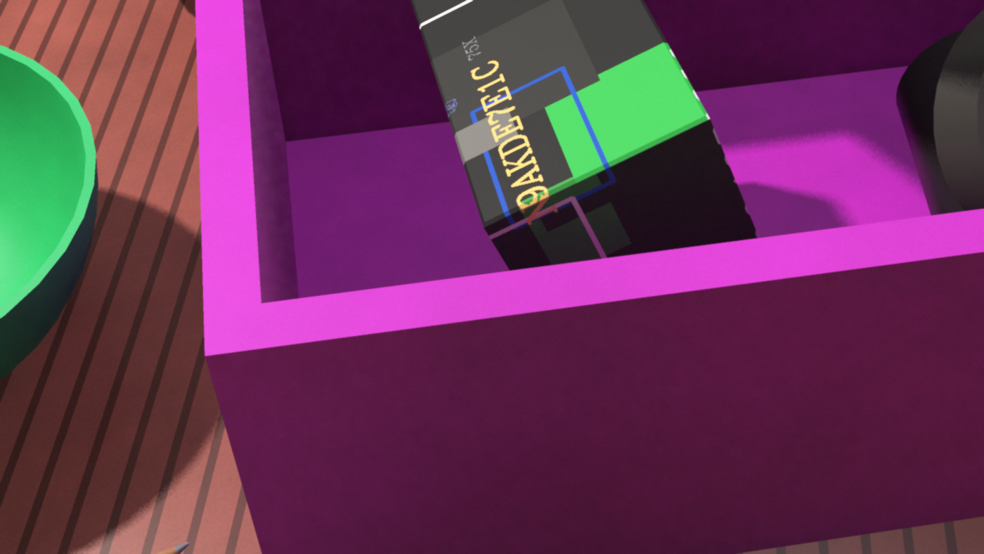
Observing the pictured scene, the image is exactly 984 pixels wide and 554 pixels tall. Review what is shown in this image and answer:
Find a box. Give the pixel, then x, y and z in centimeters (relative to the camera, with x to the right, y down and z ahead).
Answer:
[578,130], at (2.1, -3.6, 34.5)

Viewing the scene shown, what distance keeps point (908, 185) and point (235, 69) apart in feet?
0.811

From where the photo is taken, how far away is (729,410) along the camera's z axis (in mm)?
343

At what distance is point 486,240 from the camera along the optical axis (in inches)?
18.69

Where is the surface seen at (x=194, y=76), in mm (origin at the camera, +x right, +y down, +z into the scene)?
(-113, -76, 537)

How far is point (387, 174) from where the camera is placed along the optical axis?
496mm

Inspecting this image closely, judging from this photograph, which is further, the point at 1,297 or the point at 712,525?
the point at 1,297

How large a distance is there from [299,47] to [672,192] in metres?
0.183

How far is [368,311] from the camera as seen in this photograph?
0.997ft

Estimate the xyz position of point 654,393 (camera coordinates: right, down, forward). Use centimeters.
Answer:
(3.8, 2.7, 33.3)

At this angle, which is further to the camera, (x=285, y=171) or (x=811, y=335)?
(x=285, y=171)

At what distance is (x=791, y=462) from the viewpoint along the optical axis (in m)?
0.366

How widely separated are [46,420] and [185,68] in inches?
6.47

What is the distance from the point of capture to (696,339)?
0.319 meters

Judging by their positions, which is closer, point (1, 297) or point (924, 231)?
point (924, 231)

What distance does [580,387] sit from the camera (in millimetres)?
326

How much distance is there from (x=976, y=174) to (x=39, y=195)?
29.4 centimetres

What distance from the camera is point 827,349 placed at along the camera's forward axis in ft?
1.083
